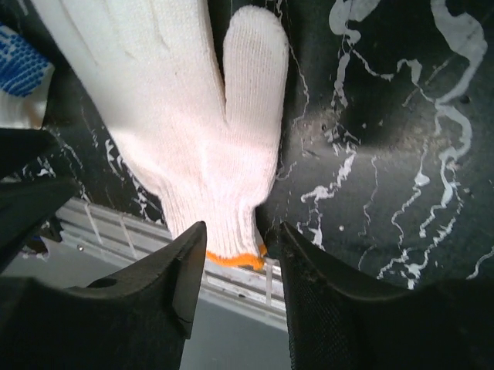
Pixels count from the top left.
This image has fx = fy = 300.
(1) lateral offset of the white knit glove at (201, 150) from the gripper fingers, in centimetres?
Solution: 2.7 to the left
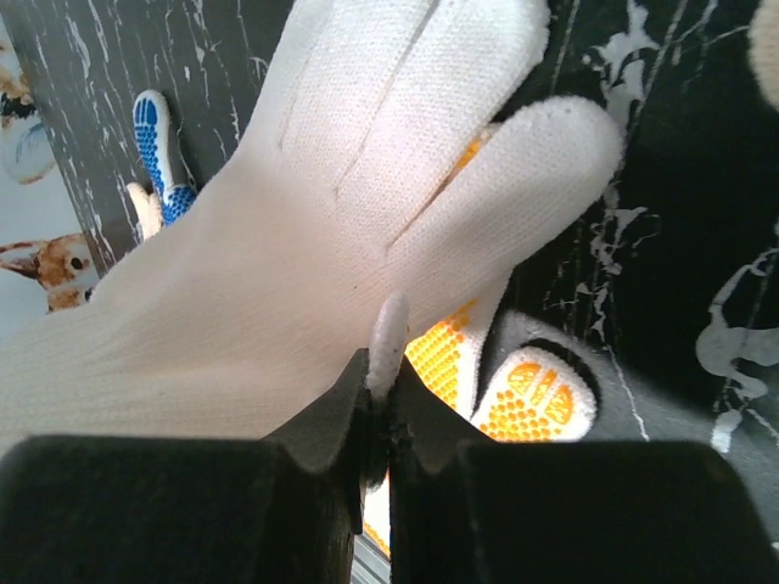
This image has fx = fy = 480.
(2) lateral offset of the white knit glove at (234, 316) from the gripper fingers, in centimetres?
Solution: 5.4 to the left
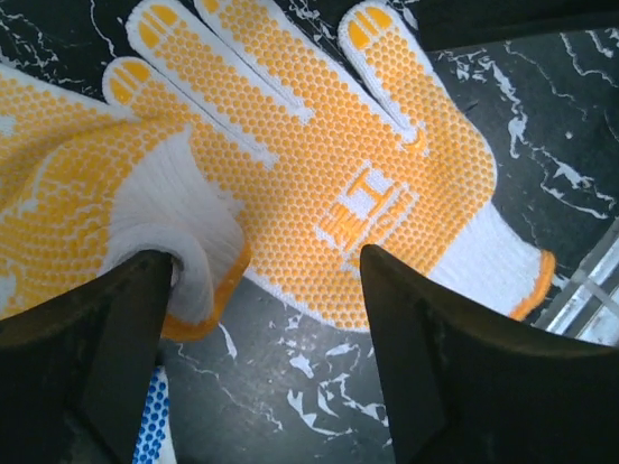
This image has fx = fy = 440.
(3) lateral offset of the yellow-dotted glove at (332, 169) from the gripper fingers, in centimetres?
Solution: 3.0 to the right
